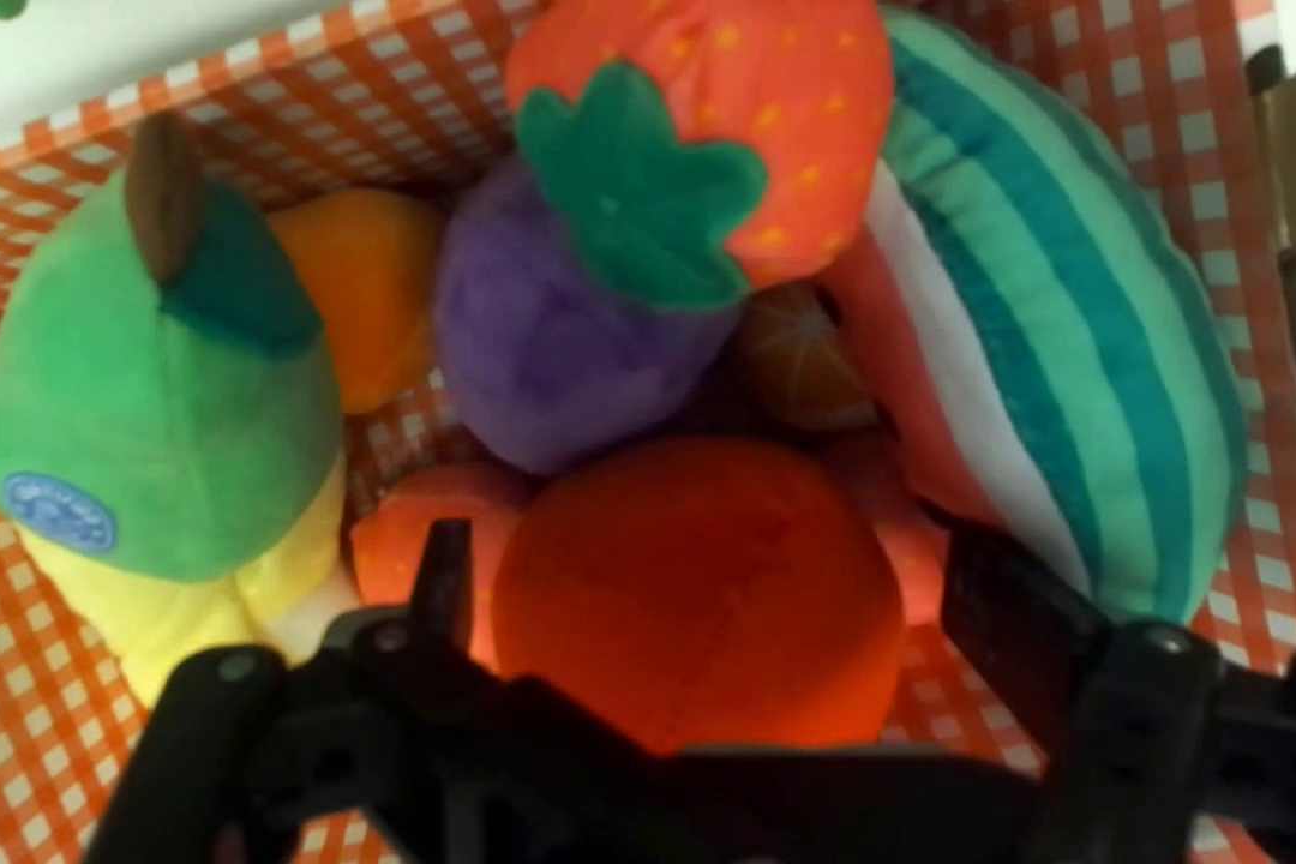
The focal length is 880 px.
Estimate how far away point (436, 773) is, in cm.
9.8
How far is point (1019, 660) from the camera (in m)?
0.134
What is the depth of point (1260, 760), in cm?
11.1
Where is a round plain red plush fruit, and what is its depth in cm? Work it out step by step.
Location: (701, 605)
Edges: (494, 603), (896, 584)
Span in the image = sqrt((896 - 494)**2 + (603 - 584)**2) = 402 px
Real span ~ 7.0 cm
Depth = focal length * real span / span in the image = 880 * 7.0 / 402 = 15.3 cm
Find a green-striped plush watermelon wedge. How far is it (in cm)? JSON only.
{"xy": [1096, 324], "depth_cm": 12.0}
